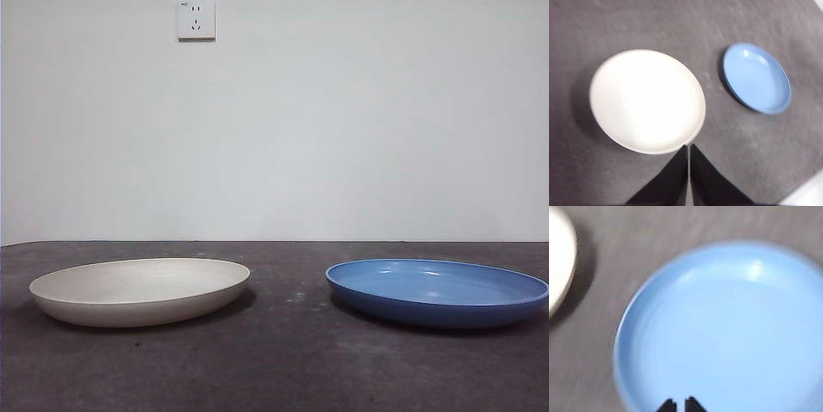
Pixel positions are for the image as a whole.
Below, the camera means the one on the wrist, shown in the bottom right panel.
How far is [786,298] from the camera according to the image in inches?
15.88

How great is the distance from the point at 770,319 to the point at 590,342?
17.3 centimetres

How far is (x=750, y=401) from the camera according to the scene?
0.365 m

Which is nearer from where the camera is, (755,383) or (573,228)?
(755,383)

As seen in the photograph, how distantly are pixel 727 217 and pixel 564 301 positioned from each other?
0.194 meters

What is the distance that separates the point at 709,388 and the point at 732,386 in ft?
0.063

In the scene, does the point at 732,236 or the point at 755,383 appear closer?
the point at 755,383

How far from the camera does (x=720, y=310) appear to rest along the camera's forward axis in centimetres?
41.2

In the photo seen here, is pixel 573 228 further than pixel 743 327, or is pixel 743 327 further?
pixel 573 228

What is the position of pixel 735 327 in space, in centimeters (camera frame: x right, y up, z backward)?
(4.5, -1.6, -40.2)

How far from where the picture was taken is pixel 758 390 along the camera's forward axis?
0.369 metres

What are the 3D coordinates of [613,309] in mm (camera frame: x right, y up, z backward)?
(-73, 0, -446)

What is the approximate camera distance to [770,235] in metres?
0.449

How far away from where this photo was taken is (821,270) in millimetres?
415

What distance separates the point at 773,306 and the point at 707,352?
73 mm

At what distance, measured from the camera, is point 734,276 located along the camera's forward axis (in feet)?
1.397

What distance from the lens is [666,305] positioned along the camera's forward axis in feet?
1.390
